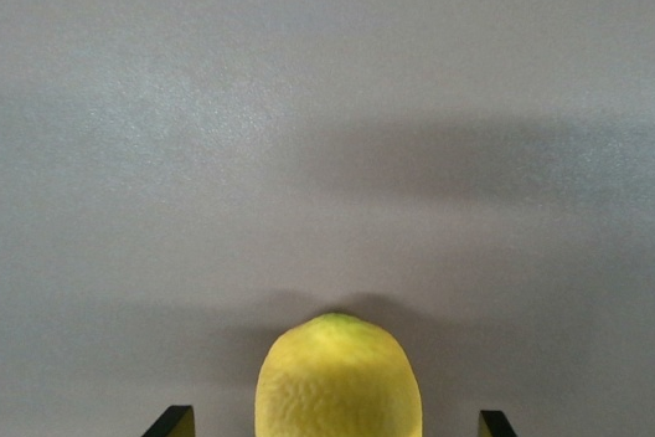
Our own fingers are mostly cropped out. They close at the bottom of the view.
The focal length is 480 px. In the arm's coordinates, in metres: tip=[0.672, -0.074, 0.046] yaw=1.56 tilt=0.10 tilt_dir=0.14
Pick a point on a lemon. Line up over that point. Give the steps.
Lemon: at (339, 421)
Where the gripper would land: (337, 433)
Offset right in the picture ~ 0.001 m
Offset up in the picture ~ 0.007 m
Picture right, in the arm's axes = (cos(yaw), sin(yaw)) = (cos(1.56), sin(1.56)) = (0.011, 1.000)
Picture up, in the arm's axes = (-sin(yaw), cos(yaw)) = (-1.000, 0.011)
Move = offset right * picture right + offset up * picture up = 0.001 * (0.011, 1.000) + 0.007 * (-1.000, 0.011) = (-0.007, 0.001) m
Target = tip + move = (0.672, -0.074) + (-0.007, 0.001) = (0.665, -0.073) m
Distance to move = sqrt((-0.007)**2 + 0.001**2) = 0.007 m
Lined up before moving (within 0.02 m)? 0.007 < 0.02, so yes
